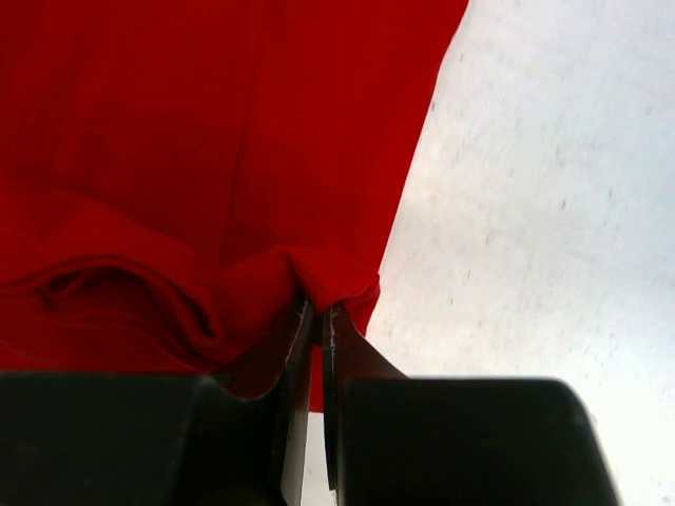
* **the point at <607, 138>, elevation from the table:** 0 millimeters.
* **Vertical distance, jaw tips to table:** 57 millimeters.
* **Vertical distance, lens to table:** 196 millimeters.
